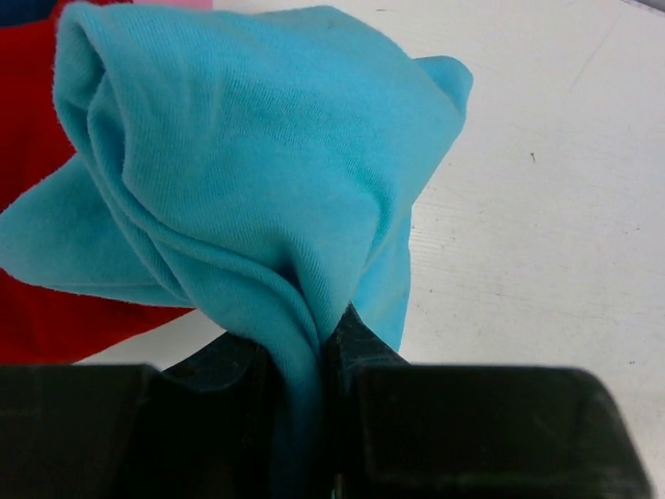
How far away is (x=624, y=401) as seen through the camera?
0.450 meters

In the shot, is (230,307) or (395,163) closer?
(230,307)

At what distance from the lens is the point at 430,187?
14.53 inches

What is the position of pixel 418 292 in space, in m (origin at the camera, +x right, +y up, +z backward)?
(0.087, -0.036, -0.379)

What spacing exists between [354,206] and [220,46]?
5.1cm

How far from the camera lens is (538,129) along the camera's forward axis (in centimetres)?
38.6

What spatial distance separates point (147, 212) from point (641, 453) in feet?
1.954

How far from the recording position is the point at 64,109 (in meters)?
0.094

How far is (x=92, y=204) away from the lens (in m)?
0.109

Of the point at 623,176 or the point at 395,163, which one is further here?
the point at 623,176

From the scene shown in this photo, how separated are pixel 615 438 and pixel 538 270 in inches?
16.50

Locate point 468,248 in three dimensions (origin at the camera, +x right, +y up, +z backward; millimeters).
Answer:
(136, 4, -385)

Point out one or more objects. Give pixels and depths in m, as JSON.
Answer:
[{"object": "red t-shirt", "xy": [31, 303], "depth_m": 0.227}, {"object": "teal t-shirt", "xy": [249, 177], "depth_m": 0.097}]

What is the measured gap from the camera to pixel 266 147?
0.099m

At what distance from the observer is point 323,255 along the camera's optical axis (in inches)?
4.04

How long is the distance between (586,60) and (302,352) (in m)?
0.443

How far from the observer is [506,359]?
408 millimetres

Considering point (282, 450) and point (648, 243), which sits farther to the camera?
point (648, 243)
